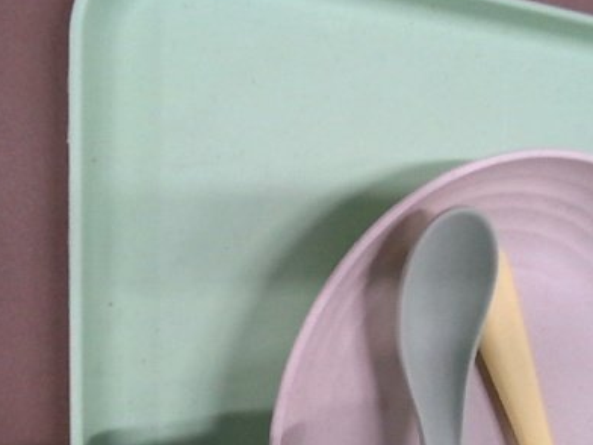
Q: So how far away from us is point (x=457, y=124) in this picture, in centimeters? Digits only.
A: 20.9
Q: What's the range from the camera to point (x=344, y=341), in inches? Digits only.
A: 7.6
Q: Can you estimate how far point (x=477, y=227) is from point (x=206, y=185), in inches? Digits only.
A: 3.4
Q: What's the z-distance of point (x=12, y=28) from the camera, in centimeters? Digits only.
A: 16.6
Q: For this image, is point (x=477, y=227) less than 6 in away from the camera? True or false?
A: False
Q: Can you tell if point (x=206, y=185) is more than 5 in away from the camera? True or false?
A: True
